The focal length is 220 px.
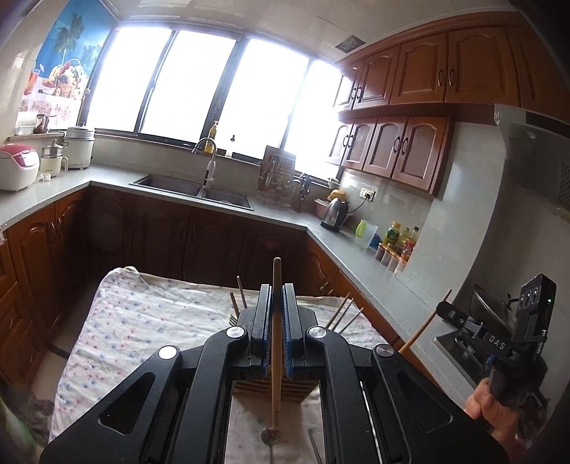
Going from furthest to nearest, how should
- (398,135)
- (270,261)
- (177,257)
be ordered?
(270,261), (177,257), (398,135)

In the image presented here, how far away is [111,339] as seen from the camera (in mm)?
316

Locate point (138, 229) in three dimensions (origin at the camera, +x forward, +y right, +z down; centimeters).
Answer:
(115.6, -82.1, -2.8)

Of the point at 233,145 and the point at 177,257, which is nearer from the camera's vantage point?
the point at 177,257

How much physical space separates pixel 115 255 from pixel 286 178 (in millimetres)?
1352

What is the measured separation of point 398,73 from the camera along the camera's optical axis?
0.906 m

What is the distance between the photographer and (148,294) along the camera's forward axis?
0.483 meters

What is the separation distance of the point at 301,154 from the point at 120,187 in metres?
1.565

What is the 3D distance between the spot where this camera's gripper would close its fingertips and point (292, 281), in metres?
1.344

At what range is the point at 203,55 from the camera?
1.427 metres

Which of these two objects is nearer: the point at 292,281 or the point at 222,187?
the point at 292,281

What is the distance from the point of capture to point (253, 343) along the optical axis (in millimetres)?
75

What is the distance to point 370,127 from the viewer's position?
1339mm

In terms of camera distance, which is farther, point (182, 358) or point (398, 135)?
point (398, 135)

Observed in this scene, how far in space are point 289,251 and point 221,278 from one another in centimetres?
48.7

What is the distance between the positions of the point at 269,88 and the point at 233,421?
2.178 metres

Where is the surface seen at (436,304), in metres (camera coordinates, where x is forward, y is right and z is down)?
(0.743, 0.718, 0.312)

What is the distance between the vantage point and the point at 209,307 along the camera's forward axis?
525 millimetres

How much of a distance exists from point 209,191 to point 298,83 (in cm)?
133.0

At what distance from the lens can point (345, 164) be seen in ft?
5.198

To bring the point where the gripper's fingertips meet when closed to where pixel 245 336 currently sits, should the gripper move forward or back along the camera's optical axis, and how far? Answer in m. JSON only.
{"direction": "back", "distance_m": 0.055}

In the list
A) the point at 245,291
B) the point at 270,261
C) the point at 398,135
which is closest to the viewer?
the point at 245,291

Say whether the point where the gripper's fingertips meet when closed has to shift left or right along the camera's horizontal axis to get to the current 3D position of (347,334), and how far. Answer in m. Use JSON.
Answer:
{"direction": "right", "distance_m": 0.219}

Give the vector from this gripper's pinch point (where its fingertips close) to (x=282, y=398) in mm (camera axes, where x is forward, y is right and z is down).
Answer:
(201, 16, 275)

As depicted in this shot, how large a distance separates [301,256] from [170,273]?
87.0 cm

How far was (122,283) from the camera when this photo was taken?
1.540ft

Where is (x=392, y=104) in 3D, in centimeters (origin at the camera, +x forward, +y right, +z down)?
(97.7, 68.3, -75.3)
